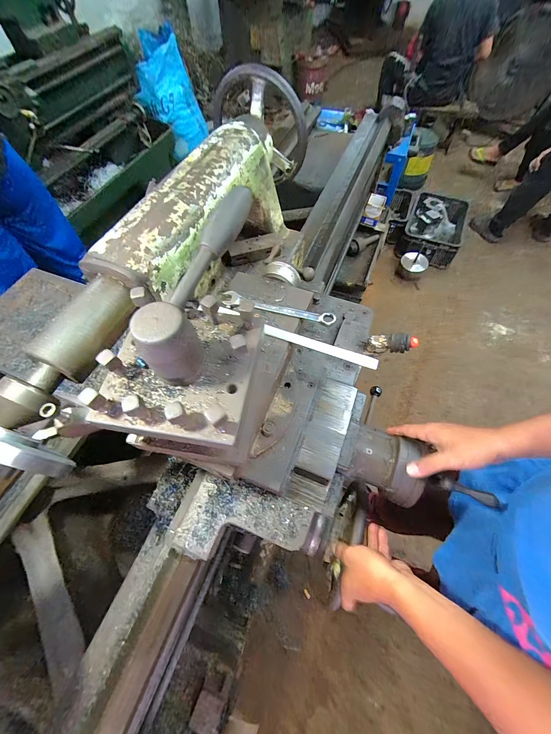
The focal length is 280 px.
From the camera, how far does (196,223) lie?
16.92 inches

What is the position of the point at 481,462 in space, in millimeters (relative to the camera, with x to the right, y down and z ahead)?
(257, 120, 355)

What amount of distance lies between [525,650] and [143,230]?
27.59 inches

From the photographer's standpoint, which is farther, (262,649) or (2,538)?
(262,649)

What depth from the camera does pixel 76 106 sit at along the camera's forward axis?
69.23 inches

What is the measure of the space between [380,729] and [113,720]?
1132 millimetres

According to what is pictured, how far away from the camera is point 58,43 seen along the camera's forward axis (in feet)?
5.076

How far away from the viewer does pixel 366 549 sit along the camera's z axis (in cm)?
40.9

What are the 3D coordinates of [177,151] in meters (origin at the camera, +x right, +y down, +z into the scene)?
(-0.797, -1.744, 2.298)

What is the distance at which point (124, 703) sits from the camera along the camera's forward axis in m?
0.360

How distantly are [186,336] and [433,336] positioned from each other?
1.755 m

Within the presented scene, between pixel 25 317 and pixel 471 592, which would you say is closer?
pixel 471 592

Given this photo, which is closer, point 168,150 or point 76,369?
point 76,369

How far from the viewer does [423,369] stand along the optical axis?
1.560 m

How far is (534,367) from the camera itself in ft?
5.054

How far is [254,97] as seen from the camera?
56.7 cm

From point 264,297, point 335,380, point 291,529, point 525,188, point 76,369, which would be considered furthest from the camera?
point 525,188

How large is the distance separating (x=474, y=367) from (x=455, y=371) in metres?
0.114

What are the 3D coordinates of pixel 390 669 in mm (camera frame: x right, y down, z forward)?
(411, 1082, 1014)

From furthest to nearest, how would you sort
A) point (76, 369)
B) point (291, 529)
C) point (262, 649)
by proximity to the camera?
1. point (262, 649)
2. point (291, 529)
3. point (76, 369)

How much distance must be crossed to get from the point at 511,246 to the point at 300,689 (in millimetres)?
2644

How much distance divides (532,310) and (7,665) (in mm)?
2494

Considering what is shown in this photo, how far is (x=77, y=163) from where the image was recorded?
1757 mm
